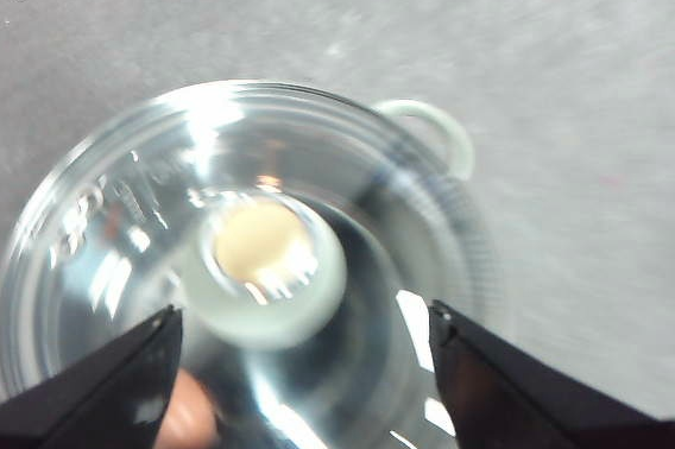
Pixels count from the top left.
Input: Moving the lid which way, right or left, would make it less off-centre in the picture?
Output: Right.
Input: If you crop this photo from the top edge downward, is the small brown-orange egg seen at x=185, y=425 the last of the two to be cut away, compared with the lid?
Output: Yes.
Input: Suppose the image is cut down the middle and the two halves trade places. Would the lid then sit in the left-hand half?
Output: No.
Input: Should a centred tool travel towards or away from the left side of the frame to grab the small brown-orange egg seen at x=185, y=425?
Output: Towards.
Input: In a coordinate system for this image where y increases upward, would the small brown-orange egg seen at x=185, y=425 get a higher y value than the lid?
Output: No.
